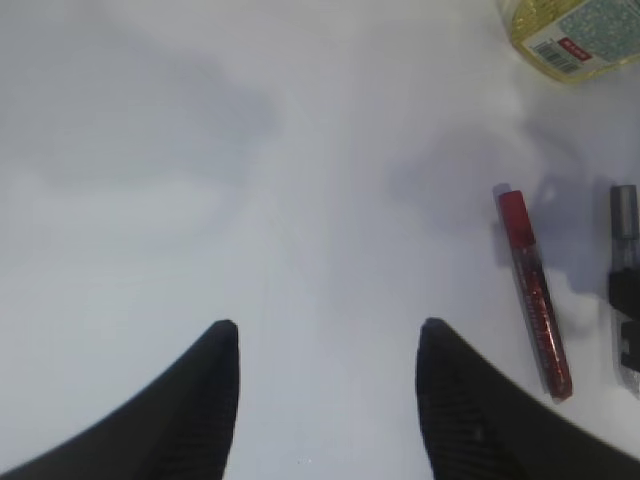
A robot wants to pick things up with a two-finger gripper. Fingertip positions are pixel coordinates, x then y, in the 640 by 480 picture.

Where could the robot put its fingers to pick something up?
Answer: [[503, 303], [558, 285]]

